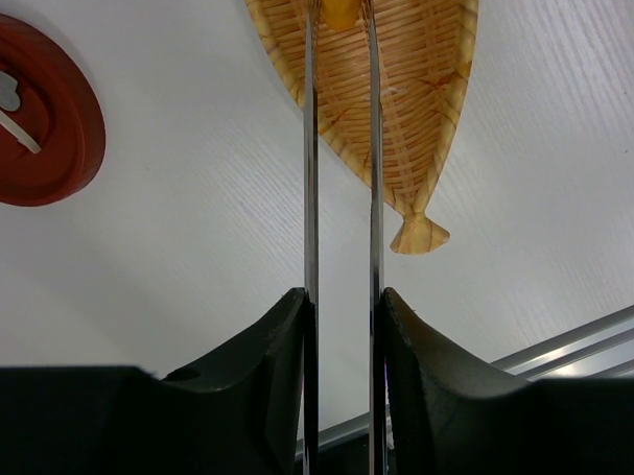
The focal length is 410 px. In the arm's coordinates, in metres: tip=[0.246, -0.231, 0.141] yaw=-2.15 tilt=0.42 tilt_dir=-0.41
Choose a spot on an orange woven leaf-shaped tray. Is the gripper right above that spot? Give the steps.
Orange woven leaf-shaped tray: at (425, 30)
Where the gripper would land: (359, 188)
Gap right in the picture ≈ 0.034 m
Gap up in the picture ≈ 0.089 m
Picture right, in the arm's axes = (cos(yaw), sin(yaw)) = (cos(-2.15), sin(-2.15)) = (-0.547, -0.837)
Picture up, in the arm's axes = (-sin(yaw), cos(yaw)) = (0.837, -0.547)
Move = gap right · picture right + gap up · picture up = 0.034 · (-0.547, -0.837) + 0.089 · (0.837, -0.547) = (0.056, -0.077) m
Target = tip + move = (0.246, -0.231) + (0.056, -0.077) = (0.302, -0.308) m
Distance to move = √(0.056² + (-0.077)²) = 0.095 m
Lined up (within 0.02 m)? 0.095 ≥ 0.02, so no
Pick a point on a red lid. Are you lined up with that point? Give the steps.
Red lid: at (59, 113)
Where the gripper would land: (359, 188)
Gap right in the picture ≈ -0.178 m
Gap up in the picture ≈ 0.051 m
Picture right, in the arm's axes = (cos(yaw), sin(yaw)) = (cos(-2.15), sin(-2.15)) = (-0.547, -0.837)
Picture up, in the arm's axes = (-sin(yaw), cos(yaw)) = (0.837, -0.547)
Move = gap right · picture right + gap up · picture up = -0.178 · (-0.547, -0.837) + 0.051 · (0.837, -0.547) = (0.140, 0.121) m
Target = tip + move = (0.246, -0.231) + (0.140, 0.121) = (0.386, -0.110) m
Distance to move = √(0.140² + 0.121²) = 0.185 m
Lined up (within 0.02 m)? 0.185 ≥ 0.02, so no
